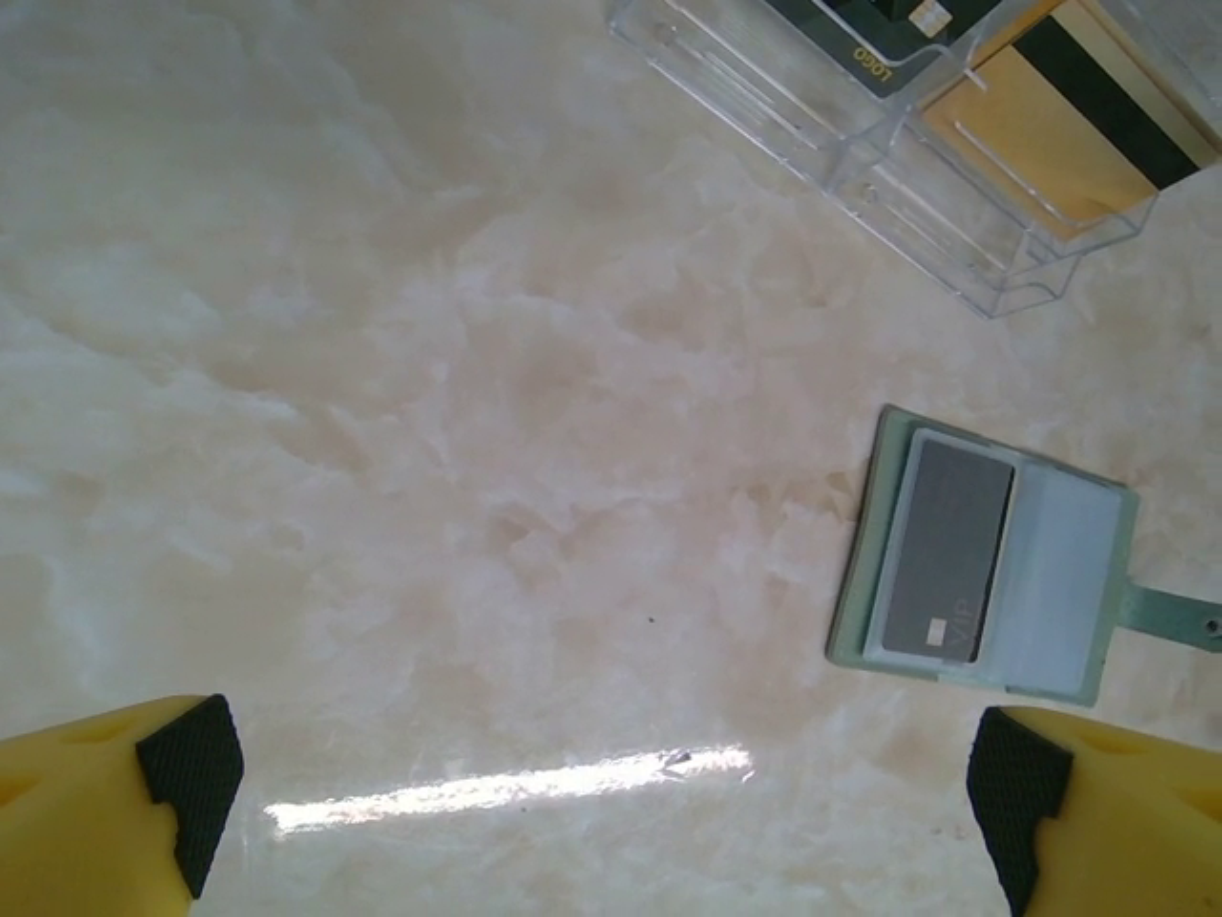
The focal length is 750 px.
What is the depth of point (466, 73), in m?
0.232
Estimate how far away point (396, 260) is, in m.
0.228
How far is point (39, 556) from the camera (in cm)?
19.9
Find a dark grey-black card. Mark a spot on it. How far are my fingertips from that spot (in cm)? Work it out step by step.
Where the fingertips would meet: pixel (604, 739), depth ~ 9.4 cm
Dark grey-black card: pixel (961, 488), depth ~ 30.8 cm
Forward = object depth - fingertip depth = 30.8 - 9.4 = 21.4 cm
Right of the fingertips ~ 14.9 cm
Down from the fingertips ~ -2.5 cm
Distance = sqrt(forward**2 + right**2 + down**2) = sqrt(21.4**2 + 14.9**2 + (-2.5)**2) = 26.2 cm
